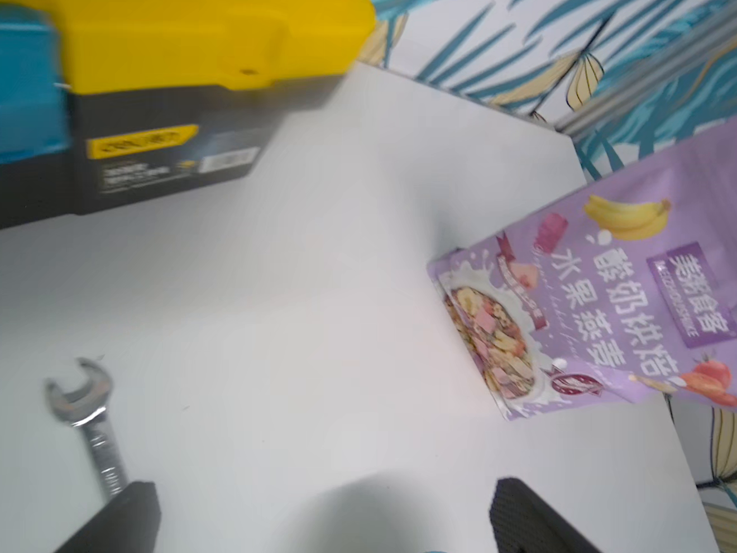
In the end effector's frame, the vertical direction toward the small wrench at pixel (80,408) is down.
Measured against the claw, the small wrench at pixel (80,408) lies left.
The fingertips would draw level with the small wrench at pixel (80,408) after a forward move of 3.7 inches.
